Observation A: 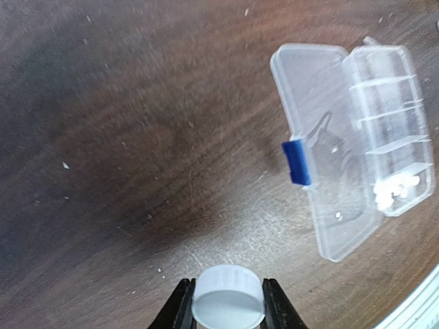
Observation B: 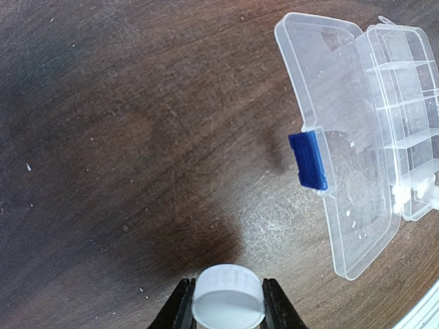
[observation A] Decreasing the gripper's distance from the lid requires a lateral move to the right.
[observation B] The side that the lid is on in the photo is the right.
